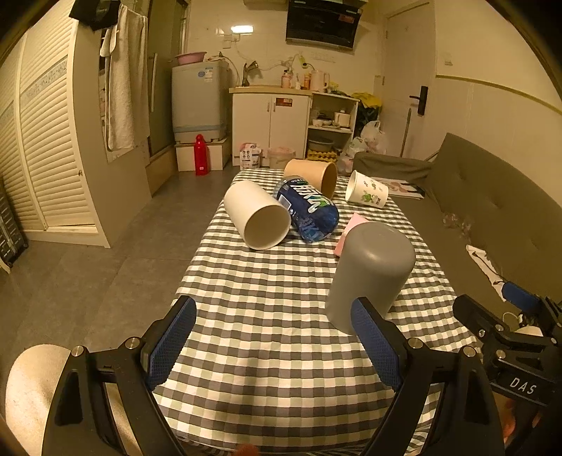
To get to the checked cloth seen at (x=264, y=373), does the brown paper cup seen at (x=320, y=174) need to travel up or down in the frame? Down
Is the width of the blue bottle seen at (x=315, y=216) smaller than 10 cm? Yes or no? Yes
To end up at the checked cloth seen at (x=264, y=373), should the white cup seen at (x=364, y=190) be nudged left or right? Left
